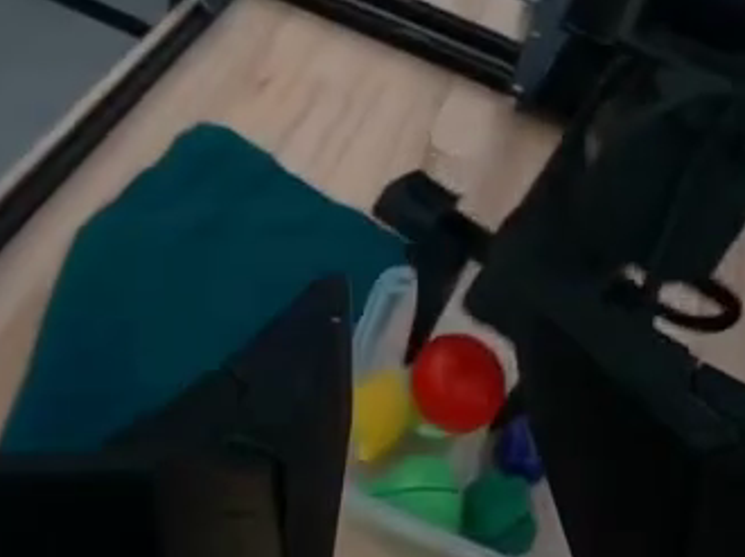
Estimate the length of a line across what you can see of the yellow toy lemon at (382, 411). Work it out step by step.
Real size ≈ 5.4 cm
Edges: (382, 370), (382, 456)
Size in the image = 456 - 370 = 86 px
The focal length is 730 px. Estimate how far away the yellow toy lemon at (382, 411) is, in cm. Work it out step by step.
Distance = focal length · real size / size in the image = 730 · 5.4 / 86 = 45.8 cm
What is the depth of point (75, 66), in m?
1.83
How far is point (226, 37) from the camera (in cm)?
73.4
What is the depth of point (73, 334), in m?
0.47
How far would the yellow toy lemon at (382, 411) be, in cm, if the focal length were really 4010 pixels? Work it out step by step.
Distance = focal length · real size / size in the image = 4010 · 5.4 / 86 = 251.8 cm
